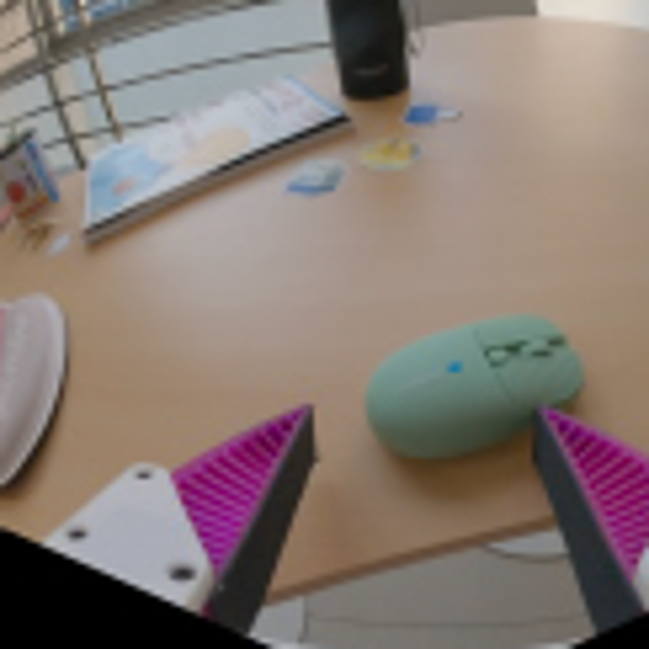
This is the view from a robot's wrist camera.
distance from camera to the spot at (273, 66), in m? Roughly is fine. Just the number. 1.61
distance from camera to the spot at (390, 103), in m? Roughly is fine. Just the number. 0.45
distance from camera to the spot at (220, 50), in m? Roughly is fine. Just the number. 1.59
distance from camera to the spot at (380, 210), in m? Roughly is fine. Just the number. 0.33
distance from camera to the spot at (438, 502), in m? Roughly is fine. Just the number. 0.19
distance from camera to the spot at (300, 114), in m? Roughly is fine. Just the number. 0.45
